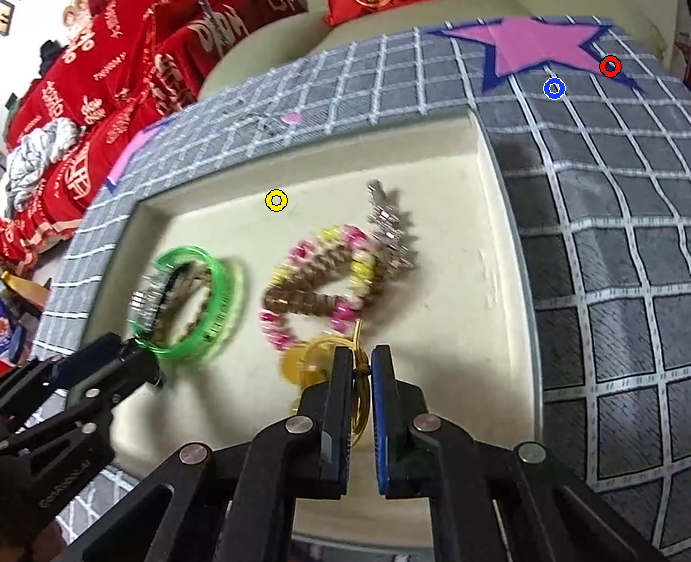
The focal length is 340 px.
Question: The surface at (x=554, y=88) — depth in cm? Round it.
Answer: The surface at (x=554, y=88) appears at a camera distance of 20 centimeters.

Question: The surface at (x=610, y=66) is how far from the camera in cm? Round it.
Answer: The surface at (x=610, y=66) is at a depth of 20 centimeters.

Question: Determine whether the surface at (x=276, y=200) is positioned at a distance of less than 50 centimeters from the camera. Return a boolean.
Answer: true

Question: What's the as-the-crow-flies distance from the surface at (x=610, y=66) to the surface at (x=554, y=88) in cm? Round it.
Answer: Measured point to point, the surface at (x=610, y=66) and the surface at (x=554, y=88) are 9 centimeters apart.

